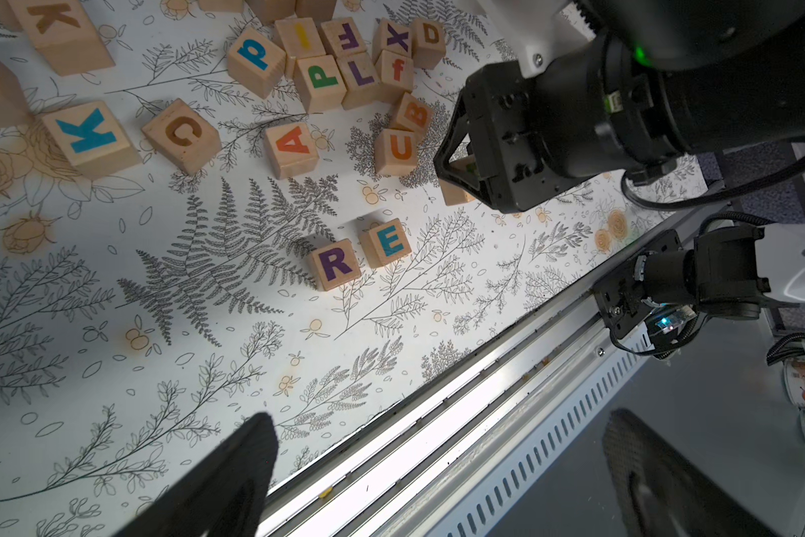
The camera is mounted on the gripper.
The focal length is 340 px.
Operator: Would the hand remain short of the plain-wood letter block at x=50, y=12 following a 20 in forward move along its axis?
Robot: No
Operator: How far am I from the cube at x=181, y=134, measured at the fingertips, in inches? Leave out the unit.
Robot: 9.1
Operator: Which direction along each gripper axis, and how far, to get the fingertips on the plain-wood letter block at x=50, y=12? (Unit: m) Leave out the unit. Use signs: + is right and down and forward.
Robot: [-0.223, -0.106, 0.166]
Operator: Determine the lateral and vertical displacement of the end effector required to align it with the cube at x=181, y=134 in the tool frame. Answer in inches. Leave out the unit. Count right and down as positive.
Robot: [-6.4, -1.7]
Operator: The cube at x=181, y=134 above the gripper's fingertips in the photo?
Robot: Yes
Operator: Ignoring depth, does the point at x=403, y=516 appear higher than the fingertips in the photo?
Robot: No
